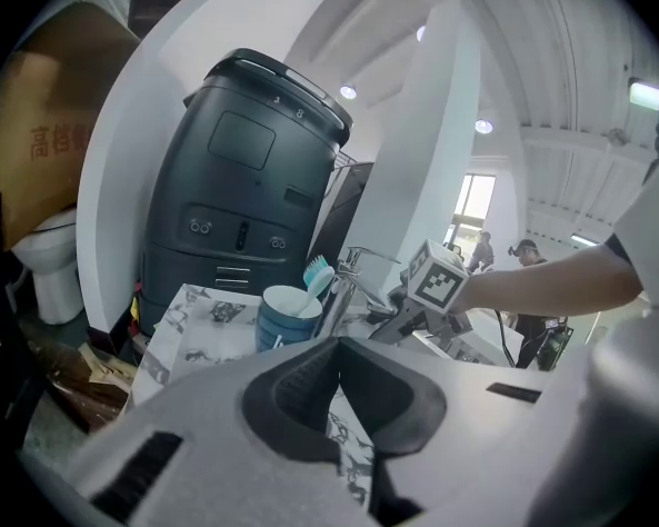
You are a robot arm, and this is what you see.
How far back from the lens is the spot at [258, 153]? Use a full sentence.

The spot at [258, 153] has a depth from the camera of 392 mm.

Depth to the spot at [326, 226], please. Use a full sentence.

In camera coordinates, the spot at [326, 226] has a depth of 935 mm.

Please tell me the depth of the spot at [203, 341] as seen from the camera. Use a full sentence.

The spot at [203, 341] appears at a camera distance of 193 mm.

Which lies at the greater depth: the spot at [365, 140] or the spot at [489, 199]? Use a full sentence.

Ranking the spot at [365, 140] and the spot at [489, 199] by depth, the farther comes out as the spot at [365, 140].

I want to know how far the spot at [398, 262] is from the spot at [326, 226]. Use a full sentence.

The straight-line distance between the spot at [398, 262] and the spot at [326, 226] is 613 mm.

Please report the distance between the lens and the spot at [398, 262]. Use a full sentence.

The distance between the lens and the spot at [398, 262] is 390 mm.

